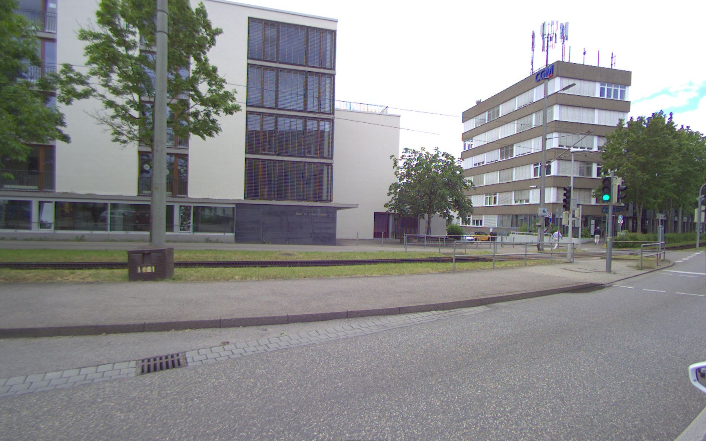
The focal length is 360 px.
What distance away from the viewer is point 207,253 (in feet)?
45.9

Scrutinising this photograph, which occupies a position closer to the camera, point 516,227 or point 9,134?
point 9,134

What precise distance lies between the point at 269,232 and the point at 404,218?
1616 centimetres

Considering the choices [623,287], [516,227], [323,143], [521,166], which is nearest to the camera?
[623,287]

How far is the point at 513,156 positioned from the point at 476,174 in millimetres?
9723

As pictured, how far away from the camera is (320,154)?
2287 centimetres

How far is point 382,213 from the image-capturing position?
33.6 meters

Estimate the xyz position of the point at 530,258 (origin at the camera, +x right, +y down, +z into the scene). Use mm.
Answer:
(7850, 1507, 16288)

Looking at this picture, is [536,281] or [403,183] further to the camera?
[403,183]

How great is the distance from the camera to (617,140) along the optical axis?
3632cm

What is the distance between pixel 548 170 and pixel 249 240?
40.3 m

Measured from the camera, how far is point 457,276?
9677 mm

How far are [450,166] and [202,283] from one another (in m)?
24.0

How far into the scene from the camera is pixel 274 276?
852 centimetres

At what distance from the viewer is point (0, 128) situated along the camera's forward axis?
7.49m

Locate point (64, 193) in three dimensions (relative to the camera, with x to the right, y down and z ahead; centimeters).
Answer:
(-1479, -144, 1839)

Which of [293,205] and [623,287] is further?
[293,205]

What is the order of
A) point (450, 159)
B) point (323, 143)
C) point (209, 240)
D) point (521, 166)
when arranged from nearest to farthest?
1. point (209, 240)
2. point (323, 143)
3. point (450, 159)
4. point (521, 166)

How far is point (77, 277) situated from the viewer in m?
7.58

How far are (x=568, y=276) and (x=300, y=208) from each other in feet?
47.4

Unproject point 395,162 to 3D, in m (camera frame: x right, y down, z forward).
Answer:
(3.64, -5.34, 33.35)

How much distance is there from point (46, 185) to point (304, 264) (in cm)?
1723

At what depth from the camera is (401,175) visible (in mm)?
28430
